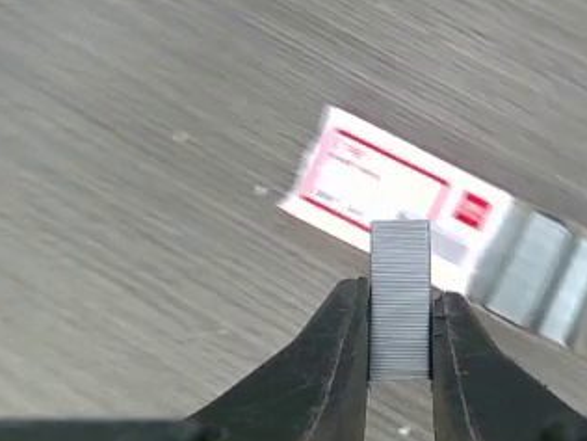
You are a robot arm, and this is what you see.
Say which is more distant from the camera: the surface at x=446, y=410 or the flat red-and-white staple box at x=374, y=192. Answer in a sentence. The flat red-and-white staple box at x=374, y=192 is the more distant one.
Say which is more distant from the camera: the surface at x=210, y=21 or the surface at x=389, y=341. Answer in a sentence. The surface at x=210, y=21 is the more distant one.
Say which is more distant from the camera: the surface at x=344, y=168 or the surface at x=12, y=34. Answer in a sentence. The surface at x=12, y=34 is the more distant one.
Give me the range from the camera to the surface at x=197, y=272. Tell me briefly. About 10.1 in from the camera.
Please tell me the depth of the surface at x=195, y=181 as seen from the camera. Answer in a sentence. Its depth is about 10.3 in.
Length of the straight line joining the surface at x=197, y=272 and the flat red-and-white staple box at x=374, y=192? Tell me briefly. roughly 2.7 in
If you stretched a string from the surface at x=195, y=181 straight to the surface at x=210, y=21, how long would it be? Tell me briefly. Roughly 2.3 in in a straight line.
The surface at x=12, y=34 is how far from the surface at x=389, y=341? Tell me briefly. About 8.0 in apart.
